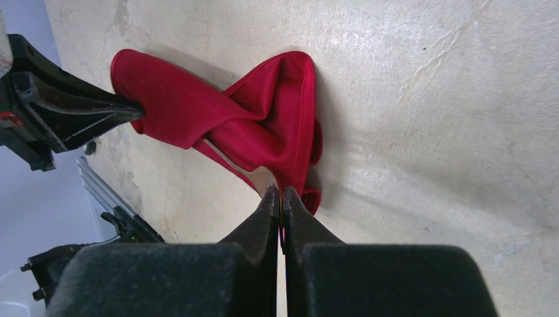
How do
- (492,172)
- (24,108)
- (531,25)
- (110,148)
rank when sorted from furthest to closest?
(110,148), (24,108), (492,172), (531,25)

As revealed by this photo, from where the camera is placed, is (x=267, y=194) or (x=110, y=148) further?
(x=110, y=148)

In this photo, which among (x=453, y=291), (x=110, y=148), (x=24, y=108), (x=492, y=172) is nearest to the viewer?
(x=453, y=291)

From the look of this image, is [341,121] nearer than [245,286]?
No

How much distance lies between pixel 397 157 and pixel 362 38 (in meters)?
0.066

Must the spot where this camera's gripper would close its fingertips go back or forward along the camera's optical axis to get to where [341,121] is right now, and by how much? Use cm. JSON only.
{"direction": "forward", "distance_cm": 2.3}

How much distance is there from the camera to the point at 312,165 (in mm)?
193

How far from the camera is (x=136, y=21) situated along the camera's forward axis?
0.956 feet

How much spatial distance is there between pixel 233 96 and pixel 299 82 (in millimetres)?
62

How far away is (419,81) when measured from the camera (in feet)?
0.452

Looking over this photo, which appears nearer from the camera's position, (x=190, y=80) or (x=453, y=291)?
(x=453, y=291)

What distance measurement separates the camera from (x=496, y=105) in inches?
4.75

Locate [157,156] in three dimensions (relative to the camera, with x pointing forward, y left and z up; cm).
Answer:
(36.0, 16.0, 0.9)

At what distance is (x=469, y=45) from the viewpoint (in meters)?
0.120

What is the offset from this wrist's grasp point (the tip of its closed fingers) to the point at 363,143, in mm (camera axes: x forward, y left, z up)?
(18, -48, 27)

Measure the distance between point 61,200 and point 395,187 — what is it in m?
0.748

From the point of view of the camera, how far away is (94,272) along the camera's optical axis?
3.2 cm

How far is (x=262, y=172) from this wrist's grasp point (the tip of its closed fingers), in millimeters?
55

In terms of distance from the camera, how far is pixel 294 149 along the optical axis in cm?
18.2

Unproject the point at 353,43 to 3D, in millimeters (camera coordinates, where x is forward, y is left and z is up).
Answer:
(153, -36, 64)

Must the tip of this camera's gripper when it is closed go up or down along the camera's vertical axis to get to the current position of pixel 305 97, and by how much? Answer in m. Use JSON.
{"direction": "up", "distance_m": 0.055}

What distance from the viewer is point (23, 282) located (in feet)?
1.177

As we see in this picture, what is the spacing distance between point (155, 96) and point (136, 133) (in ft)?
0.445

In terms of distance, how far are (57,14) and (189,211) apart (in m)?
0.385

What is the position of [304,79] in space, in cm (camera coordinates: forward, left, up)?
(17.3, -1.2, 5.1)

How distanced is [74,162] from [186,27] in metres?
0.565

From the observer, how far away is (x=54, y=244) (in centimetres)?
66.2
